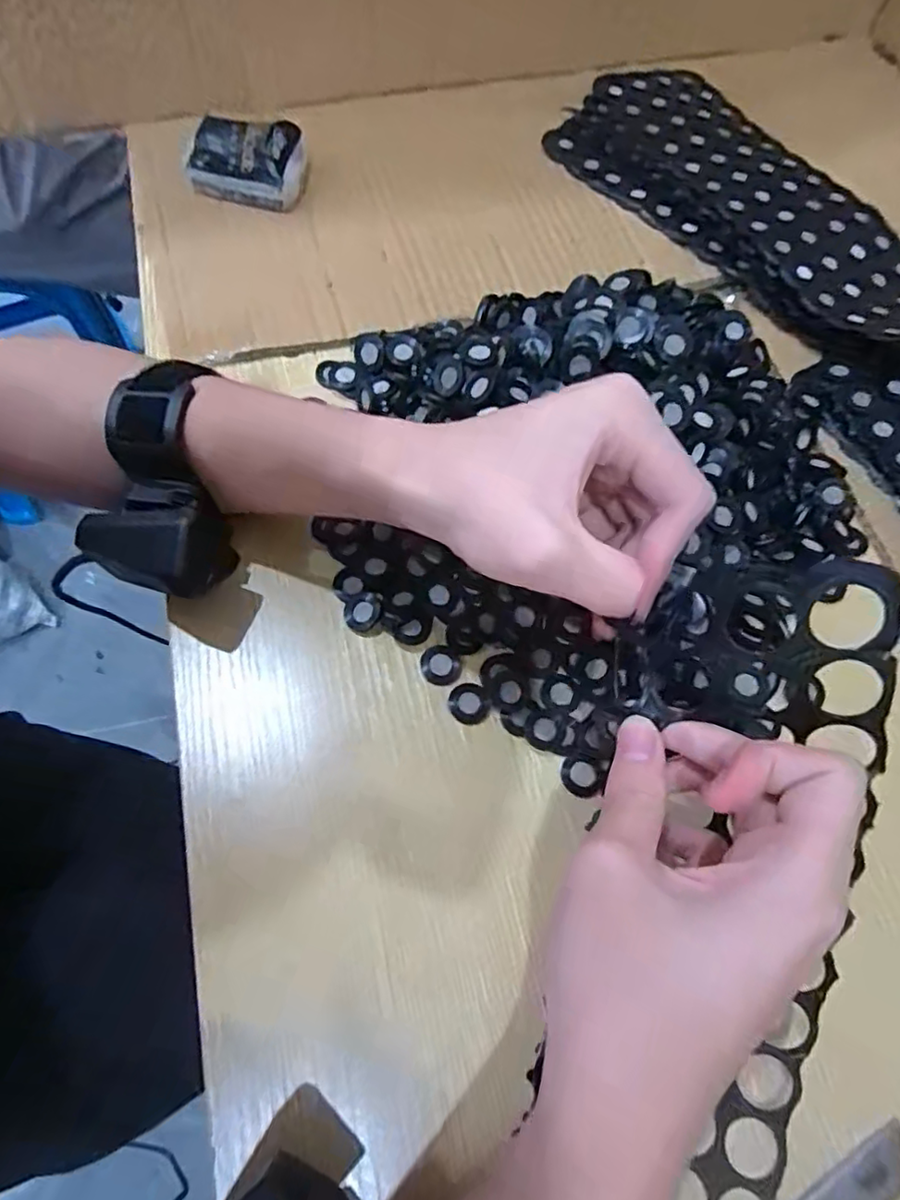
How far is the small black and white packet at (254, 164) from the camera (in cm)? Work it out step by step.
Edges: (185, 164), (308, 164)
Physical size ≈ 7.7 cm
Size in the image = 308 − 185 = 123 px
Focal length ≈ 610 px
Depth = focal length × physical size / size in the image = 610 × 7.7 / 123 = 38.2 cm
